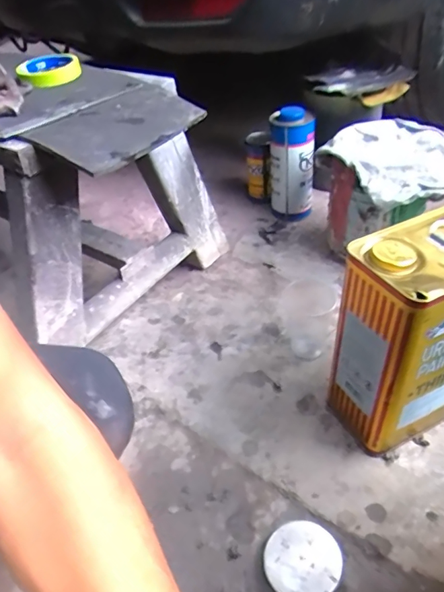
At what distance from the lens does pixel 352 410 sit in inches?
22.01

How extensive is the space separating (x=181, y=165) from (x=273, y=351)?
1.050 feet

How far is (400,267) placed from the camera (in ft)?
1.438

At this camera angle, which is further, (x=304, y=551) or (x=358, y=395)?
(x=358, y=395)

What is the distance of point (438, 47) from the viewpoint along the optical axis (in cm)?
103.8

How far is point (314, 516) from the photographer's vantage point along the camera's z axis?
51.8 cm

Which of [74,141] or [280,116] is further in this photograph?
[280,116]

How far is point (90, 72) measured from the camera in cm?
69.4

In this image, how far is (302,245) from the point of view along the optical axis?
0.908m

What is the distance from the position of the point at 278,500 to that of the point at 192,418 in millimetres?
155

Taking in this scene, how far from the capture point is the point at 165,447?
2.020 feet

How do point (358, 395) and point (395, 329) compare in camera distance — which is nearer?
point (395, 329)

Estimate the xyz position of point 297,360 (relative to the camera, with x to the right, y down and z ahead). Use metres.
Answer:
(0.111, 0.095, 0.691)

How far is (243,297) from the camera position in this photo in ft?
2.646

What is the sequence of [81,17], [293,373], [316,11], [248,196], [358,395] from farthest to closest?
[248,196] > [81,17] > [316,11] > [293,373] > [358,395]

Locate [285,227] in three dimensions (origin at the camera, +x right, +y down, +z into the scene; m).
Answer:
(0.128, -0.137, 0.938)

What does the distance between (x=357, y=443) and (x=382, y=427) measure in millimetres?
65

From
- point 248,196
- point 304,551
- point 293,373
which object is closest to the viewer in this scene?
point 304,551

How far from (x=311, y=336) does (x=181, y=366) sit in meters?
0.200

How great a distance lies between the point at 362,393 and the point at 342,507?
0.424 feet

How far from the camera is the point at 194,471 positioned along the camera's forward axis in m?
0.583

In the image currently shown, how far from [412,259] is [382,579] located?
31.8 centimetres

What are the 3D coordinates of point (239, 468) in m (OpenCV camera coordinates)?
(0.021, 0.212, 0.573)
